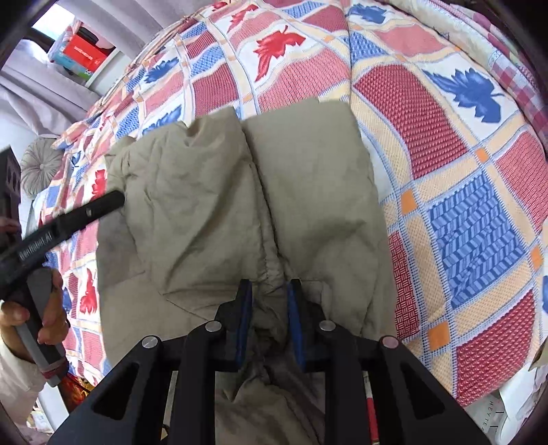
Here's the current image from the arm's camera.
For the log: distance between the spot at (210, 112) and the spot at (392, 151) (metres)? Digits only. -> 0.291
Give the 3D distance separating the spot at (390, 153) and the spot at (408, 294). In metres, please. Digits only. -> 0.130
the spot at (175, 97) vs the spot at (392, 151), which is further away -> spot at (175, 97)
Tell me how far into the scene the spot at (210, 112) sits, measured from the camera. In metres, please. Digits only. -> 0.310
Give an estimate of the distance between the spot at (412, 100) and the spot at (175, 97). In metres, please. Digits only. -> 0.471
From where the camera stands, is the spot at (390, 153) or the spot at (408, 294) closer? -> spot at (408, 294)
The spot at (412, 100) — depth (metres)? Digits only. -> 0.161
